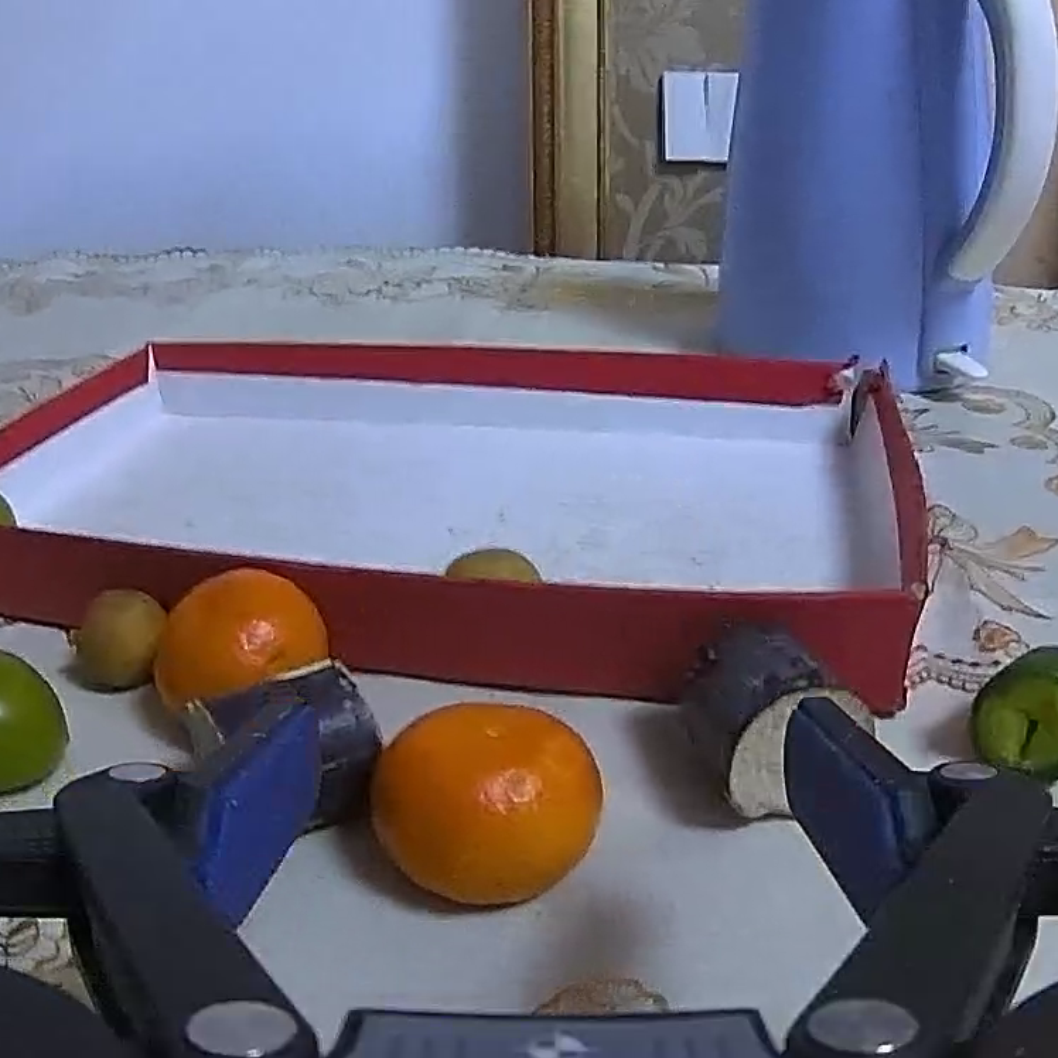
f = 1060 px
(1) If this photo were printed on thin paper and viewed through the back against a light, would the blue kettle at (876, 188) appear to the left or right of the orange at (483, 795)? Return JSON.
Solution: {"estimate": "left"}
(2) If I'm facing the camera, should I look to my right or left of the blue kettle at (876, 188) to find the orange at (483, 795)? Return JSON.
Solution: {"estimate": "right"}
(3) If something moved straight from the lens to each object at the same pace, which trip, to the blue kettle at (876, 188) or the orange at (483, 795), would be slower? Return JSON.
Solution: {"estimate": "the blue kettle"}
